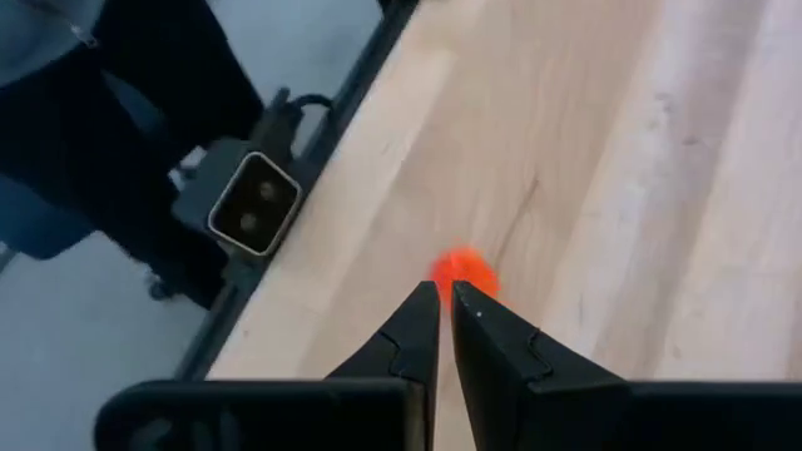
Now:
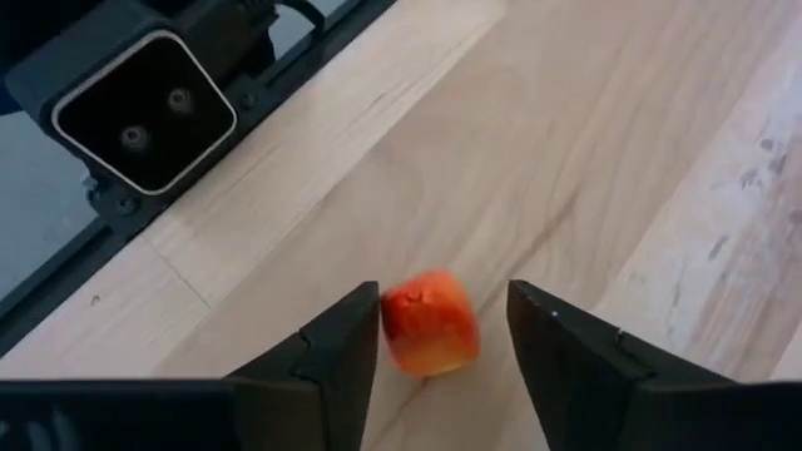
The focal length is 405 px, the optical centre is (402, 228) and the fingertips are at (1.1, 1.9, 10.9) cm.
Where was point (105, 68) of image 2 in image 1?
[227, 186]
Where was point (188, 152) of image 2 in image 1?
[276, 220]
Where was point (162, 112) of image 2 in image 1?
[258, 200]
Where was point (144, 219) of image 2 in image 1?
[258, 275]
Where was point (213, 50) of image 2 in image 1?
[275, 150]
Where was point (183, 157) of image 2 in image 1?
[274, 224]
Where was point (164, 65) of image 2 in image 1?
[255, 171]
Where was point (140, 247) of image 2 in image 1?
[263, 289]
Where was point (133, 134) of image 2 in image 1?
[246, 219]
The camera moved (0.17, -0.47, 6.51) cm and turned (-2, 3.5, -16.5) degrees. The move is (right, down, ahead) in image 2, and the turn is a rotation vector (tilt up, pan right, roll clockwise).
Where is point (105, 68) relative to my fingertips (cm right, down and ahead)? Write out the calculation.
Match in image 1: (227, 186)
Lens distortion: small
Corrected for the turn = (227, 186) rotated by (2, -3.5, 16.5) degrees = (218, 117)
Disparity in x = 218 − 105 = 113 px
Pixels from centre = 218 − 402 = -184 px
Depth = (focal length × move right − pixels from centre × move ahead) / disparity = (405 × 0.17 − (-184) × 6.51) / 113 = (68.85 − (-1197.84)) / 113 = 1266.69 / 113 = 11.2 cm
Right of the camera = (x − centre x) × depth / focal length = (105 − 402) × 11.2 / 405 = -8.2 cm
Down from the camera = (y − centre y) × depth / focal length = (68 − 228) × 11.2 / 405 = -4.4 cm
Offset = (right, down, depth) − fingertips = (-8.2, -4.4, 11.2) − (1.1, 1.9, 10.9) = (-9.3, -6.3, 0.3) cm
Between the fingers? no
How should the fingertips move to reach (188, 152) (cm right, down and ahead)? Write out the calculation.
Match in image 1: (276, 220)
Lens distortion: small
Corrected for the turn = (276, 220) rotated by (2, -3.5, 16.5) degrees = (258, 166)
Disparity in x = 258 − 188 = 70 px
Pixels from centre = 258 − 402 = -144 px
Depth = (focal length × move right − pixels from centre × move ahead) / disparity = (405 × 0.17 − (-144) × 6.51) / 70 = (68.85 − (-937.44)) / 70 = 1006.29 / 70 = 14.4 cm
Right of the camera = (x − centre x) × depth / focal length = (188 − 402) × 14.4 / 405 = -7.6 cm
Down from the camera = (y − centre y) × depth / focal length = (152 − 228) × 14.4 / 405 = -2.7 cm
Offset = (right, down, depth) − fingertips = (-7.6, -2.7, 14.4) − (1.1, 1.9, 10.9) = (-8.7, -4.6, 3.5) cm
Between the fingers? no
